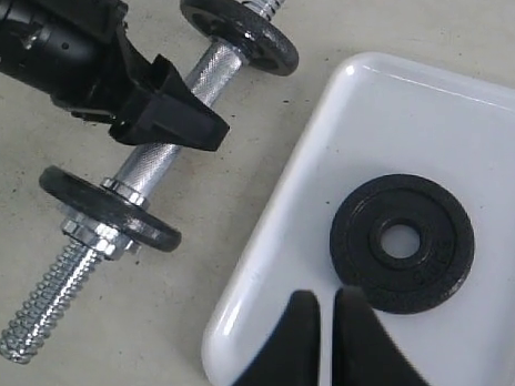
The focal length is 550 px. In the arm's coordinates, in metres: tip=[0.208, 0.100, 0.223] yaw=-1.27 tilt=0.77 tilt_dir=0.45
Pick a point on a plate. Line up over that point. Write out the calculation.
Plate: at (402, 243)
Where the gripper would land: (373, 383)
Gap right in the image ≈ 0.022 m
Gap up in the image ≈ 0.087 m
Image right, in the arm's axes = (cos(yaw), sin(yaw)) = (cos(-1.27), sin(-1.27)) = (0.296, -0.955)
Image up, in the arm's axes = (-sin(yaw), cos(yaw)) = (0.955, 0.296)
Move = gap right × image right + gap up × image up = 0.022 × (0.296, -0.955) + 0.087 × (0.955, 0.296) = (0.090, 0.005) m
Goal = tip + move = (0.208, 0.100) + (0.090, 0.005) = (0.298, 0.105) m
Distance to move = √(0.090² + 0.005²) = 0.090 m
Lined up already (within 0.02 m)? 0.090 ≥ 0.02, so no
